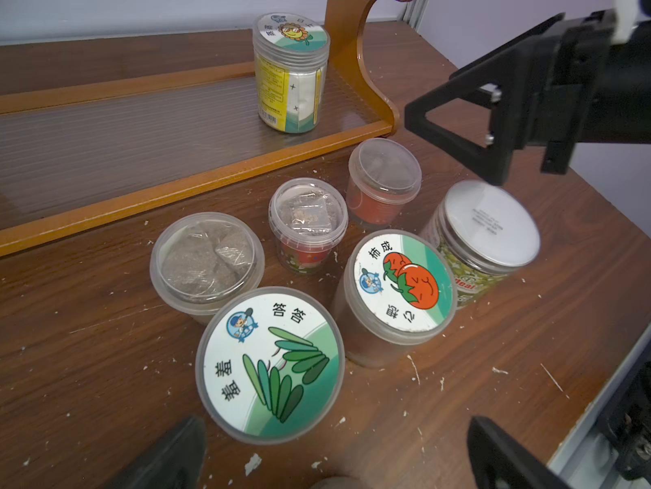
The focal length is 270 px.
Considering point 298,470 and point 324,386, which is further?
point 298,470

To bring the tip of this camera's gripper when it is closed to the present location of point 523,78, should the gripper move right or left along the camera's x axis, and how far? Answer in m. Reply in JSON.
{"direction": "right", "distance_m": 0.099}

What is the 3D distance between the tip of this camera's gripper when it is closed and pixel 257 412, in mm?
64

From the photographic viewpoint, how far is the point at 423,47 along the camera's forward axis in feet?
2.00

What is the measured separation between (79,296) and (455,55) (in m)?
0.77

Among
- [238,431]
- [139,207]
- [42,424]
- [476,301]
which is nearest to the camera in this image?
[238,431]

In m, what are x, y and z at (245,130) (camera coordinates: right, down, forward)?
(-0.101, -0.134, 0.361)

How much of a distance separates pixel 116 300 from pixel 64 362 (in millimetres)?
51

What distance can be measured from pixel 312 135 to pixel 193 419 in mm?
344

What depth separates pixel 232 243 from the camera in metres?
0.21

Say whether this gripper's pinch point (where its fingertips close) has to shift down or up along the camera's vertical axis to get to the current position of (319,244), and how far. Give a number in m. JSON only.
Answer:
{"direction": "up", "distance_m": 0.055}

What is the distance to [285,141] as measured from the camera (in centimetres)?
36.2

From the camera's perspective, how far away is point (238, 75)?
41.1cm

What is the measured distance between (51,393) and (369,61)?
1.964 ft

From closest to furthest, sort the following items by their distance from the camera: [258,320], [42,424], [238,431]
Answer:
[238,431] → [258,320] → [42,424]

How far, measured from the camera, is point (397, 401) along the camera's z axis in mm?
232

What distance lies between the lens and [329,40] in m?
0.32

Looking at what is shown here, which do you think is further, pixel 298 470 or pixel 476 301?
pixel 476 301

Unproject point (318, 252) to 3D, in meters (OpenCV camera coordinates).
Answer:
(-0.006, 0.008, 0.242)

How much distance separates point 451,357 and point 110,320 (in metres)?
0.31

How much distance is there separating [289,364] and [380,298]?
7.1 centimetres

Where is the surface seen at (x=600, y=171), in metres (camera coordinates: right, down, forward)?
(0.475, -0.117, 0.469)

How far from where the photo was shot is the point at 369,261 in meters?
0.20

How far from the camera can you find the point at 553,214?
407mm

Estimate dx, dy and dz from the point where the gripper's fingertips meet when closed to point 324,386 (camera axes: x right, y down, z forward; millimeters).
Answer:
(-3, 18, 57)

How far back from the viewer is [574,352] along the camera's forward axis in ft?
0.96

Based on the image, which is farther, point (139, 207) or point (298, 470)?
point (139, 207)
